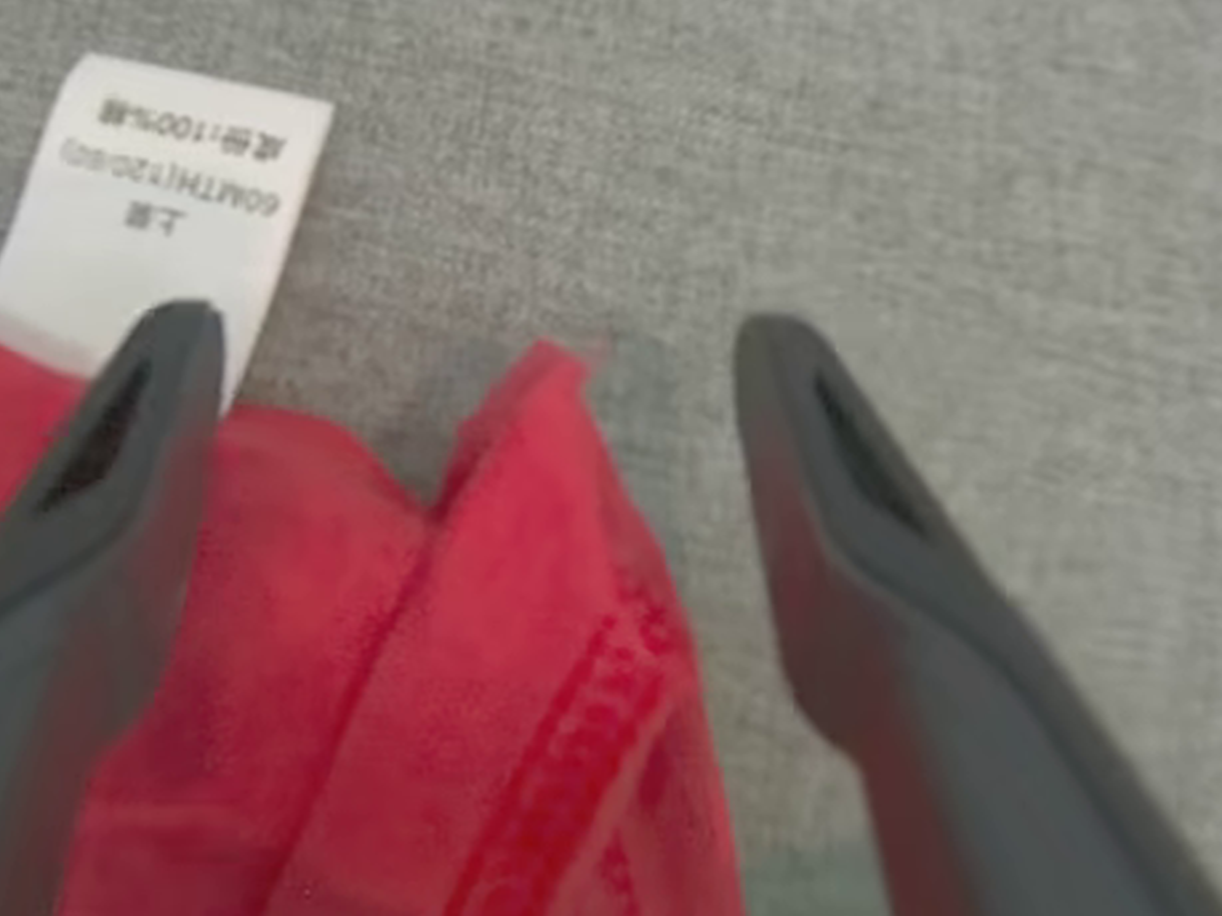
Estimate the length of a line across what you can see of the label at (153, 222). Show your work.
Physical span ≈ 2.5 cm
Edges: (25, 181), (286, 266)
Span in the image = √((286 − 25)² + (266 − 181)²) = 274 px
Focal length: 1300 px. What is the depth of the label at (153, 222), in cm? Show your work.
Depth = focal length × physical span ÷ span in the image = 1300 × 2.5 ÷ 274 = 11.9 cm
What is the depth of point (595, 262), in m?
0.127
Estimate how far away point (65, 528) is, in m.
0.082
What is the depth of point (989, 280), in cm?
13.5
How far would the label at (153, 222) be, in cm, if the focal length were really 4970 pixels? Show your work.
Depth = focal length × physical span ÷ span in the image = 4970 × 2.5 ÷ 274 = 45.3 cm
